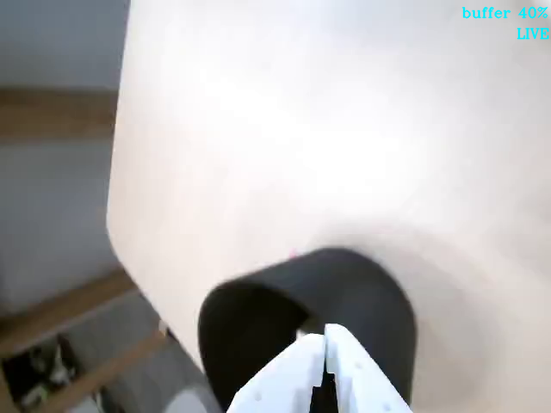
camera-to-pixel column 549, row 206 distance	153 millimetres.
